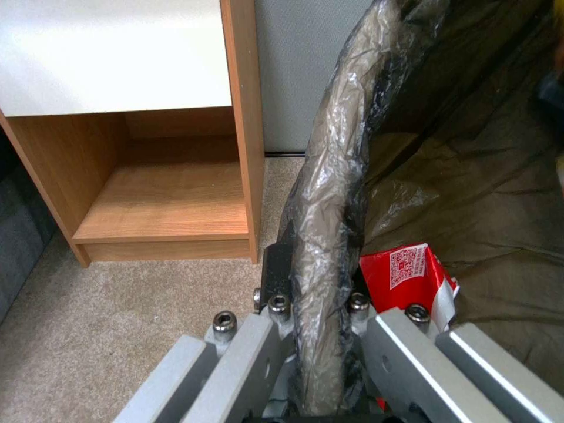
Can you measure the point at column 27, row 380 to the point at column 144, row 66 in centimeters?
39.8
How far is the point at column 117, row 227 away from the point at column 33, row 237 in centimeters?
18.0
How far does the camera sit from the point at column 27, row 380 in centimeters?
43.1
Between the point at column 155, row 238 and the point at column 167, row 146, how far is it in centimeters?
21.3
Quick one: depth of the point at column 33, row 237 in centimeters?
55.0
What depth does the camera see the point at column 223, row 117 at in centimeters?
67.0
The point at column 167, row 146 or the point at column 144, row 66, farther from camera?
point at column 167, row 146
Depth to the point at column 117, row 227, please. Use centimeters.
52.8
